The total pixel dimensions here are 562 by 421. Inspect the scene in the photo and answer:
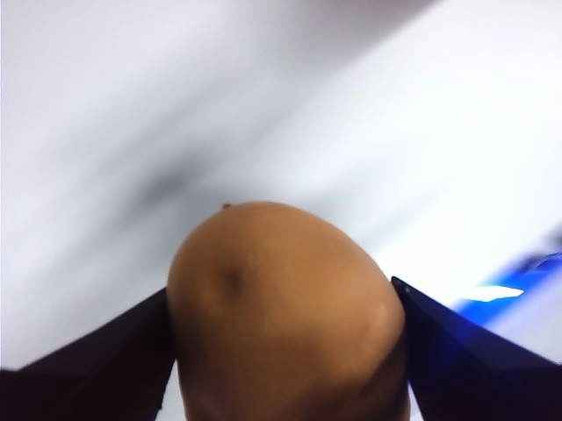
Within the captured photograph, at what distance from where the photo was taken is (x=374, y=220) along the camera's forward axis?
0.758 feet

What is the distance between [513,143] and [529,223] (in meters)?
0.05

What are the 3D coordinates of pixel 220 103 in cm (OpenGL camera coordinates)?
(-3.9, 6.3, -23.3)

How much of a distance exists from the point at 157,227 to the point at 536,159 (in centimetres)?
22.5

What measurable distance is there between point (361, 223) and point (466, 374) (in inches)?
5.69

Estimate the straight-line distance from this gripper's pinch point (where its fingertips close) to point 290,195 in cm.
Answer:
10.4

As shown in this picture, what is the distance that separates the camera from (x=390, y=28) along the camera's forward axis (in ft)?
0.76

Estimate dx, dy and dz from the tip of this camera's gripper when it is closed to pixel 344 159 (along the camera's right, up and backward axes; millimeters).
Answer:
(33, 57, -99)

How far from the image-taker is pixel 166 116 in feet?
0.77

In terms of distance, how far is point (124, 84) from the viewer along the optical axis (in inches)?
9.33

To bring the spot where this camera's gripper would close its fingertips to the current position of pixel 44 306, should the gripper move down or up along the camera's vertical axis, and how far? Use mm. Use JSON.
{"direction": "down", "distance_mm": 29}

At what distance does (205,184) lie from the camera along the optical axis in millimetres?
234

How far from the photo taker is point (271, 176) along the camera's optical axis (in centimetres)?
23.2

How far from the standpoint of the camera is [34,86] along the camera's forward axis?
0.24 metres

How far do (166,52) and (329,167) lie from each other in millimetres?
117

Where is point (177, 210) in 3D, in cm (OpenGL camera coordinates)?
(-6.5, 0.0, -23.4)

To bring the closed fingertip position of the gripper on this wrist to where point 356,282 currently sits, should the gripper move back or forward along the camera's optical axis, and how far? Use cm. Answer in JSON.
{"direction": "back", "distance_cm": 3.6}

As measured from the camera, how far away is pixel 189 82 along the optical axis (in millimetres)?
234

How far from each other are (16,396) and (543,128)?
269mm

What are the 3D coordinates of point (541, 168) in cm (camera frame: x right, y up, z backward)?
(14.8, 2.5, -23.4)

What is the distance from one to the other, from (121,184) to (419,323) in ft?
0.62

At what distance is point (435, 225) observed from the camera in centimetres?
23.2
